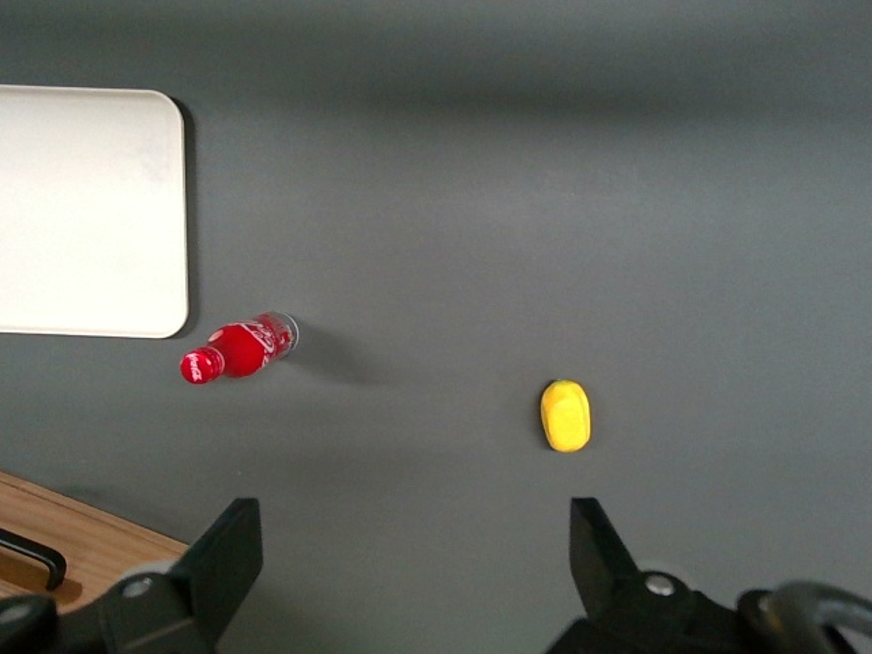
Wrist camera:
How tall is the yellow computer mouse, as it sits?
It stands 0.043 meters high.

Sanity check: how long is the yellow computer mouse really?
Probably 0.078 meters.

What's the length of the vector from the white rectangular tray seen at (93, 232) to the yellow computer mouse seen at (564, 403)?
Around 0.554 meters.

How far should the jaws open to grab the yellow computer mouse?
The yellow computer mouse: about 0.049 meters.

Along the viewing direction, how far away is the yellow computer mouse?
The yellow computer mouse sits about 0.559 meters away.

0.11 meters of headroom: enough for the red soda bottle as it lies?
No.

